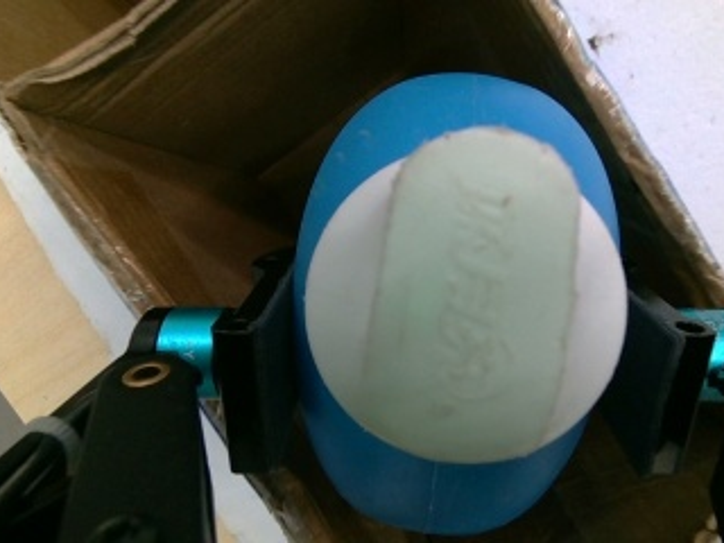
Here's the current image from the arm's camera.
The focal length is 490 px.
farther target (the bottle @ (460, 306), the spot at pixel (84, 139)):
The spot at pixel (84, 139)
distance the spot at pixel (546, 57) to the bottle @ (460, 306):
0.046 m
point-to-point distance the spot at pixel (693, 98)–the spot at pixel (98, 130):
0.262 m
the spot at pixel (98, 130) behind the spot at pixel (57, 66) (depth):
0.026 m
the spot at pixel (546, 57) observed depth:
0.079 m
